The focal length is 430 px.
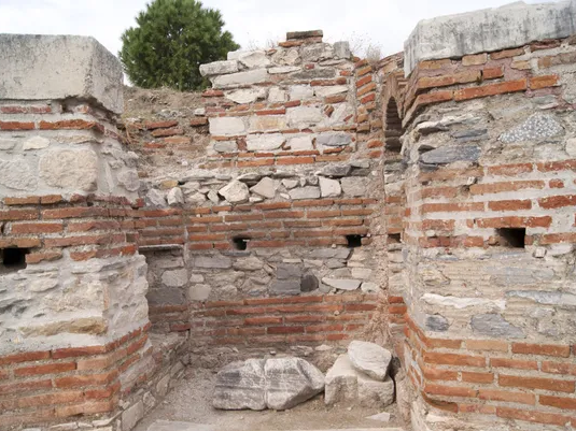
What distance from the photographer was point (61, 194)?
2.67 metres

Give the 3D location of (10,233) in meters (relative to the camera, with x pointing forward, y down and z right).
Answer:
(2.62, 0.11, -1.69)

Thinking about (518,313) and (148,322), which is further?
(148,322)

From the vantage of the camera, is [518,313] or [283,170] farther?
[283,170]

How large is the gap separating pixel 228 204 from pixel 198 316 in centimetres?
112

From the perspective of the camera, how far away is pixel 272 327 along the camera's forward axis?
4.10 meters

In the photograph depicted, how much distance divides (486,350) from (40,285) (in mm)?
2678

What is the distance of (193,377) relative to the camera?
4.03 metres

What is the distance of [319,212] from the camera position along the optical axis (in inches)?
161

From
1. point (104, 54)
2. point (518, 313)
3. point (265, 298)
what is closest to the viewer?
point (518, 313)

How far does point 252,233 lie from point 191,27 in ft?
32.7

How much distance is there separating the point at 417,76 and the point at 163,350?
2877mm

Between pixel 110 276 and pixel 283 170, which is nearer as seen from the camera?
pixel 110 276

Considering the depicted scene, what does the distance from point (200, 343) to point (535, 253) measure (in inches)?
118

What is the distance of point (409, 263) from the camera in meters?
3.07

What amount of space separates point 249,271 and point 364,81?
6.92 ft

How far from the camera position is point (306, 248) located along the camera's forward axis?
13.6 feet

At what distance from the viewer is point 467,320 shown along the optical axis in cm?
254

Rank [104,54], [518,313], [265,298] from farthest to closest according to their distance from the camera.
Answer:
[265,298]
[104,54]
[518,313]

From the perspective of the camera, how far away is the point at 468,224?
2553 millimetres

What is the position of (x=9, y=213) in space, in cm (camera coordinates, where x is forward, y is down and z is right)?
(262, -1, -170)

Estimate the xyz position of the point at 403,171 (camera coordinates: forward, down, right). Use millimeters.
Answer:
(3686, -374, 975)

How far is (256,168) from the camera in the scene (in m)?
4.24
